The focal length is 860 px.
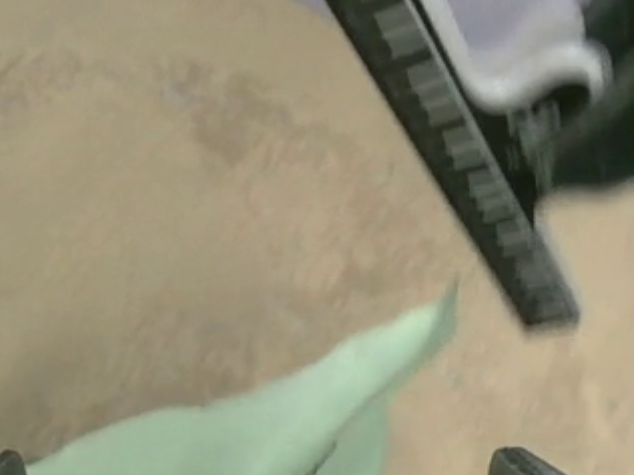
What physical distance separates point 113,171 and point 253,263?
0.104m

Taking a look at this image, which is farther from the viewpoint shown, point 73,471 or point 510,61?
point 73,471

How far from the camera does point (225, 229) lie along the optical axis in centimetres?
53.4

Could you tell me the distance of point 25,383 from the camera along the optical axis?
1.429 ft

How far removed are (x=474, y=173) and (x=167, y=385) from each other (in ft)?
0.986

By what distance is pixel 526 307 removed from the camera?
0.239m

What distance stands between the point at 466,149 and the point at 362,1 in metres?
0.044

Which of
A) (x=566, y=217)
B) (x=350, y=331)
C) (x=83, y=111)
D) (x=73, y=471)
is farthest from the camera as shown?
(x=566, y=217)

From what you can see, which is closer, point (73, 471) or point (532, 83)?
point (532, 83)

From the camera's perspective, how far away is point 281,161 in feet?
1.914

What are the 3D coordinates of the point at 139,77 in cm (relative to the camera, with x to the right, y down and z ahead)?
(-11.9, -10.6, 59.0)

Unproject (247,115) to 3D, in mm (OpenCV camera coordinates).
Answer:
(-47, -82, 600)

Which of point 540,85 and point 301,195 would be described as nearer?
point 540,85

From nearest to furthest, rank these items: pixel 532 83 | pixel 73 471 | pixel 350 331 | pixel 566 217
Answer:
pixel 532 83 < pixel 73 471 < pixel 350 331 < pixel 566 217

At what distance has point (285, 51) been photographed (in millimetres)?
653

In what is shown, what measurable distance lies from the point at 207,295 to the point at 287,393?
0.257m

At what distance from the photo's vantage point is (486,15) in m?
0.676

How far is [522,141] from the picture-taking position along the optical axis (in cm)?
19.1

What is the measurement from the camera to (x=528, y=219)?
21.0cm

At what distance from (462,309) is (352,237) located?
0.278ft

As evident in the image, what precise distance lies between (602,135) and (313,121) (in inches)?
17.55

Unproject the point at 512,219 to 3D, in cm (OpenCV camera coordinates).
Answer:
(4.7, -0.4, 21.0)

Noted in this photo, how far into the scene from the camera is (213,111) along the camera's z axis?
591 mm
